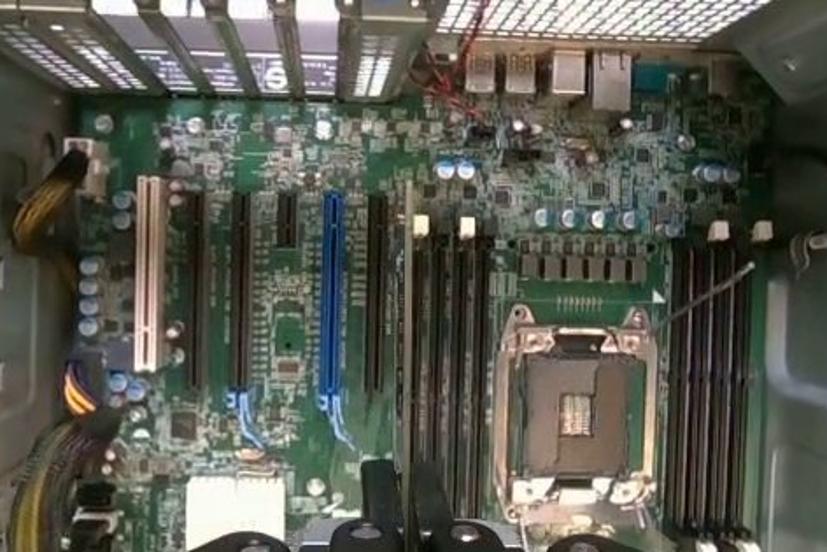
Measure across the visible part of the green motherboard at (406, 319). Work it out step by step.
Real size ≈ 27.6 cm
Endpoints: (80, 331), (679, 310)
Apparent size = √((679 − 80)² + (331 − 310)²) = 599 px
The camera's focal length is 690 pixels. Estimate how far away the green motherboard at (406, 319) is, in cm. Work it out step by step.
Depth = focal length × real size / apparent size = 690 × 27.6 / 599 = 31.8 cm
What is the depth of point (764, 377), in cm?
32.5
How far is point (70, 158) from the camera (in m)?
0.261
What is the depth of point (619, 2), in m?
0.241
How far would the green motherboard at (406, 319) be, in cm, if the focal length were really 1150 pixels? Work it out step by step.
Depth = focal length × real size / apparent size = 1150 × 27.6 / 599 = 53.0 cm
